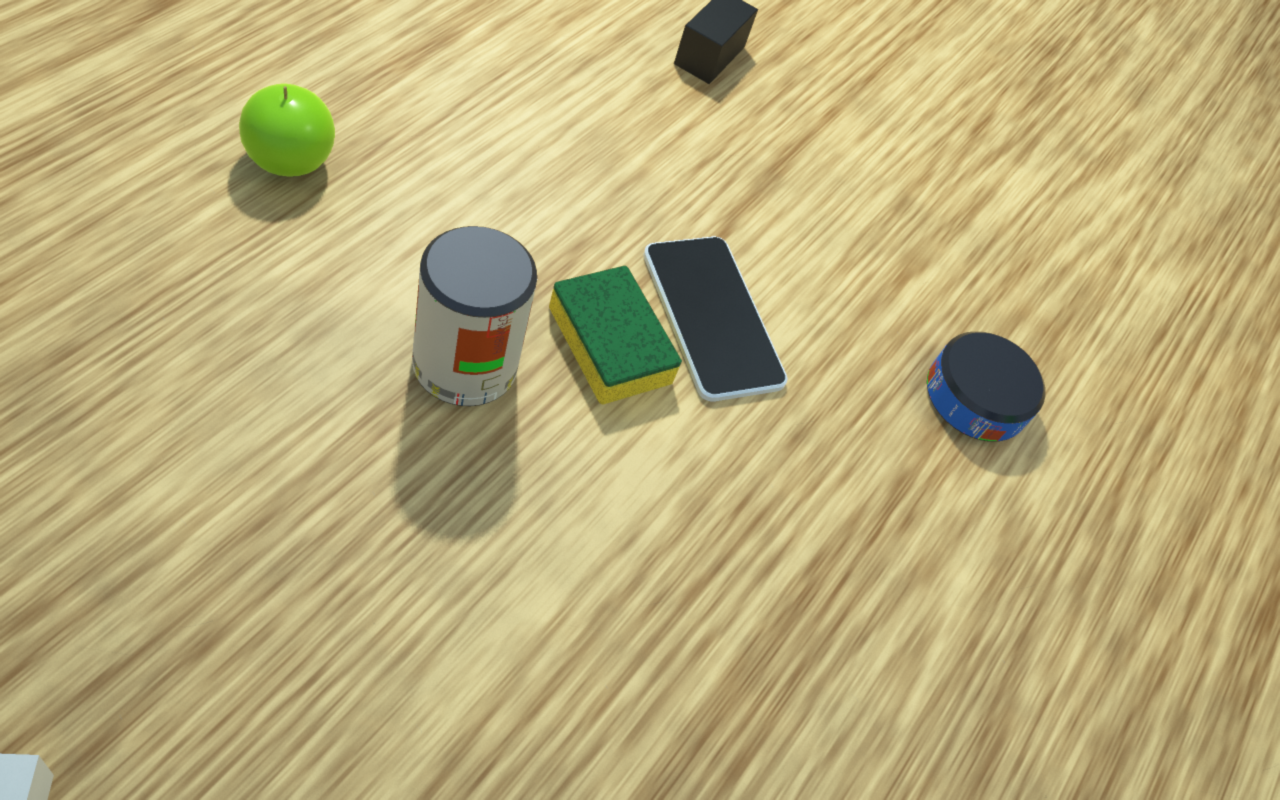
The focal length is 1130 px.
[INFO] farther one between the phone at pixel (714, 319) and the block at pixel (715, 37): the block
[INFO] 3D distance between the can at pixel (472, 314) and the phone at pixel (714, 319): 0.233 metres
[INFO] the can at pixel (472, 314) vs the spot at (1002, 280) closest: the can at pixel (472, 314)
